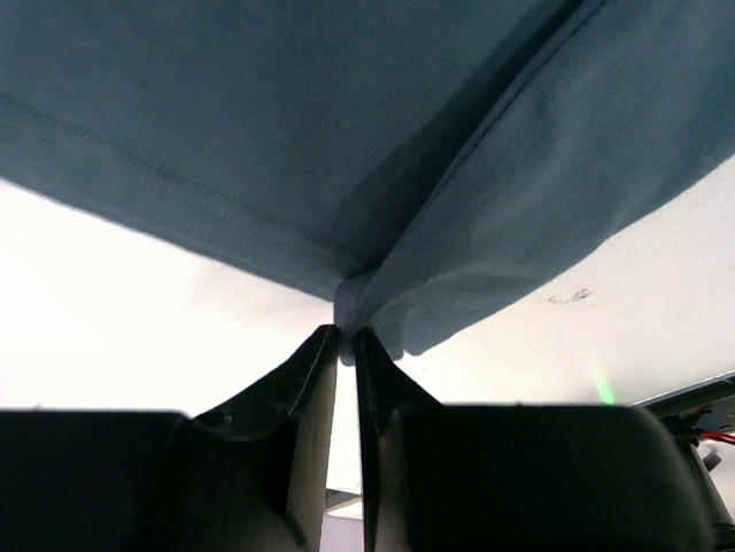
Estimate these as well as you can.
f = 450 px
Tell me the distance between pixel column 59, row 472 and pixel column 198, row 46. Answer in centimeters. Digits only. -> 10.0
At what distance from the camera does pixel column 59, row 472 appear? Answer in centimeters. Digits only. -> 3.2
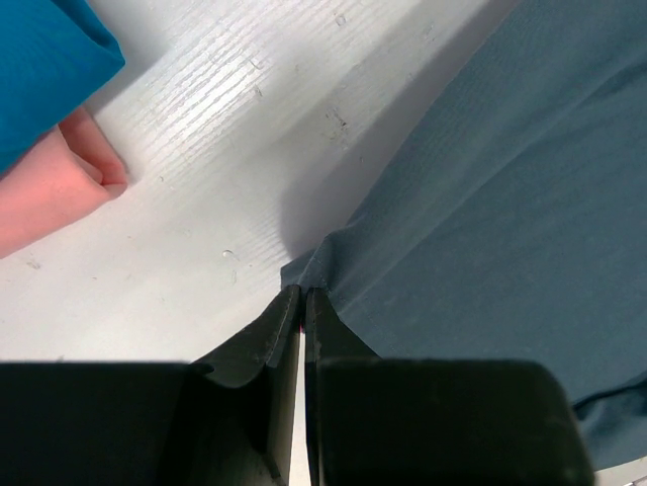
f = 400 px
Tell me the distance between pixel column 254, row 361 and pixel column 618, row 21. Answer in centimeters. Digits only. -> 22.5
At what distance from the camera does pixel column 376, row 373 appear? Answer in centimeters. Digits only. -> 3.4
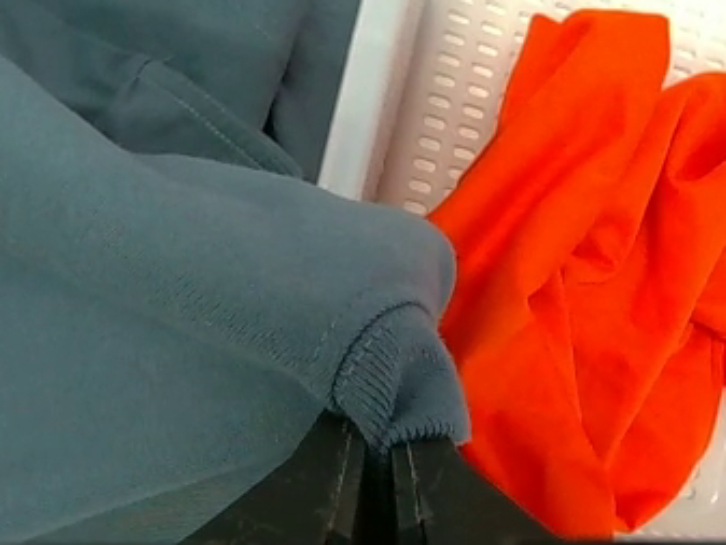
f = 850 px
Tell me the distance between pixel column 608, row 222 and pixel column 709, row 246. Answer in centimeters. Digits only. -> 3.9
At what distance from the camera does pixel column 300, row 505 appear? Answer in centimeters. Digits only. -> 9.1
